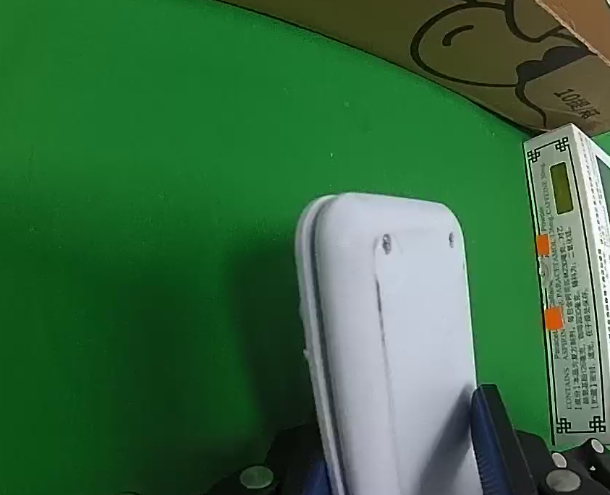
- What's the camera depth reading for pixel (x=294, y=392), in centimetres?
= 12.2
- what is distance of pixel (x=77, y=269) to the camera
In centimetres, please.
= 9.7
- Give the 3D distance separating pixel (x=294, y=392) and pixel (x=540, y=14). In centimetres, please.
= 15.7
- quick check: pixel (x=540, y=14) or pixel (x=113, y=424) closer to cam?
= pixel (x=113, y=424)
